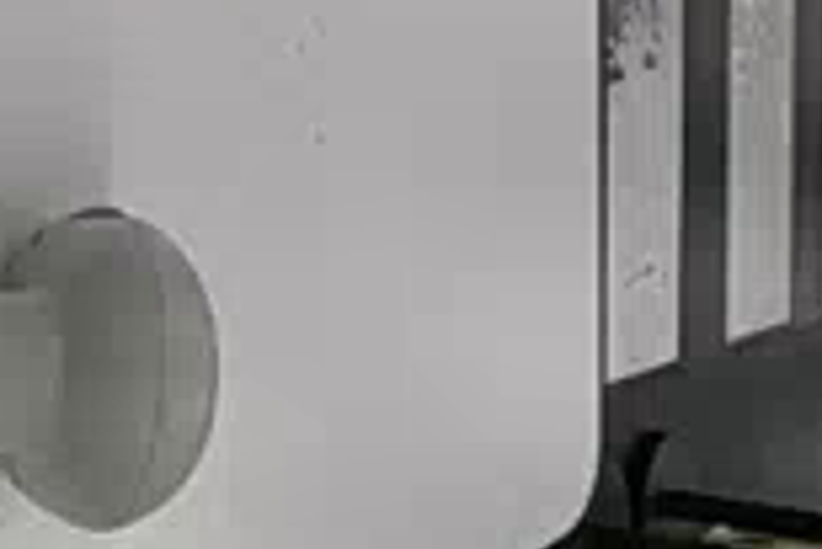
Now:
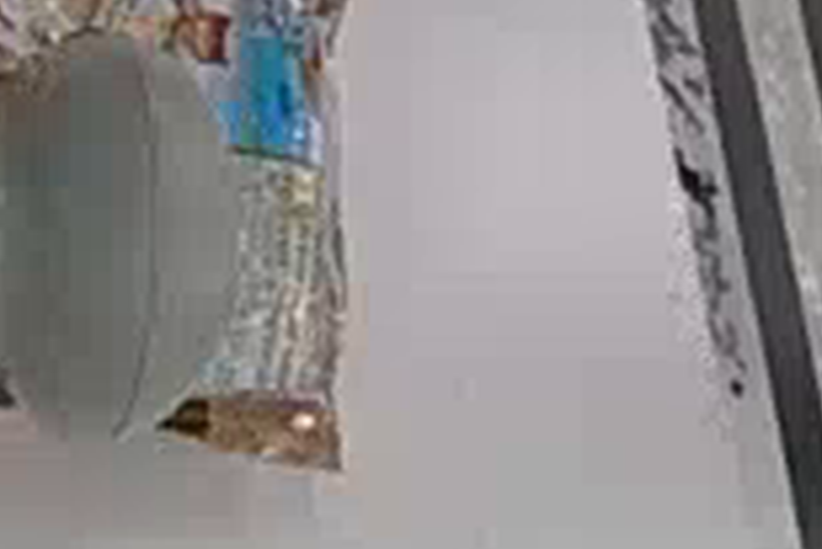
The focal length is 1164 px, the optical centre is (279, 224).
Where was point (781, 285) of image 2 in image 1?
out of view
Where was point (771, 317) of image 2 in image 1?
[697, 0]
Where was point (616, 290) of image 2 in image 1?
out of view
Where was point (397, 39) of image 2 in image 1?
out of view
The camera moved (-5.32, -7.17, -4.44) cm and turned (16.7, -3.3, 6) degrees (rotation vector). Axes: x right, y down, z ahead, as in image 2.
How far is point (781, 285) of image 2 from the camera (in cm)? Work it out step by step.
Same point in image 1: out of view, so can't triangulate
Estimated depth ≈ 288.0 cm
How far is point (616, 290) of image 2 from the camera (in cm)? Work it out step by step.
Same point in image 1: out of view, so can't triangulate
Estimated depth ≈ 53.9 cm
